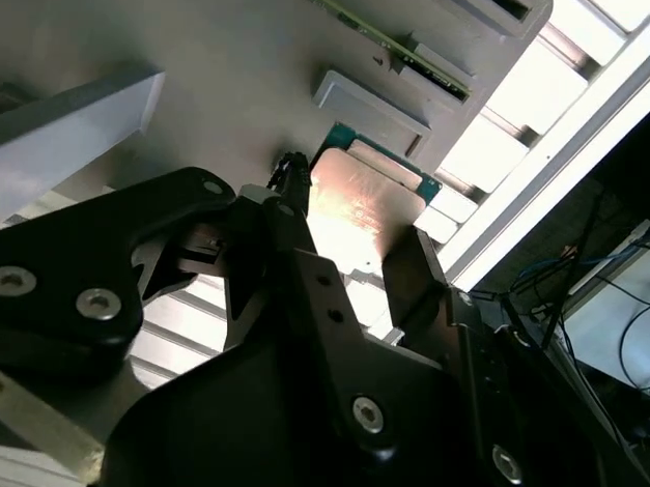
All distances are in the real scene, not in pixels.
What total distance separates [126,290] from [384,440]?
0.164ft

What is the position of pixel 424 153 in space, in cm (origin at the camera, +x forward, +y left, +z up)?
(21.2, -5.1, 4.6)

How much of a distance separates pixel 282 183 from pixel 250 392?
83 mm

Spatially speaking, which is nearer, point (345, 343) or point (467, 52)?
point (345, 343)

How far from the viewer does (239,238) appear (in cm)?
11.1

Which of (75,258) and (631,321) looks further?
(631,321)

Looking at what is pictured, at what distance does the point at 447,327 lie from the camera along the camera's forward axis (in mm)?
108

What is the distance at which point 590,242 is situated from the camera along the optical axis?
118.4 cm

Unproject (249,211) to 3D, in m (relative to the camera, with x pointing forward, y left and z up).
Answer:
(0.115, 0.021, 0.009)

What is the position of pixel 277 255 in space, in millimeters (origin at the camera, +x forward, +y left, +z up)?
(96, 11, -3)

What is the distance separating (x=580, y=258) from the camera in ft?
3.476

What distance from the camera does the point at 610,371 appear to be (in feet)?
4.309

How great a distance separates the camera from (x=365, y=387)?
70mm

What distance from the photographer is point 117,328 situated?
2.58 inches

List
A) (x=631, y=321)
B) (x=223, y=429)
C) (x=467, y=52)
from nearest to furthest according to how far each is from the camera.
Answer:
(x=223, y=429)
(x=467, y=52)
(x=631, y=321)

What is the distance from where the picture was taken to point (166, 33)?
0.186 meters

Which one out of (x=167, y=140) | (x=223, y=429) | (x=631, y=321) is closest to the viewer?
(x=223, y=429)

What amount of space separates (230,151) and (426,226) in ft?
0.393

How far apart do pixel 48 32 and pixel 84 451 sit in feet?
0.668

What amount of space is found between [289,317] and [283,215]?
3.8 centimetres

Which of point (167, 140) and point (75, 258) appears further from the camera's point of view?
point (167, 140)

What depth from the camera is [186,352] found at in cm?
30.4

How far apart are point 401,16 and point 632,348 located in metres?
1.472
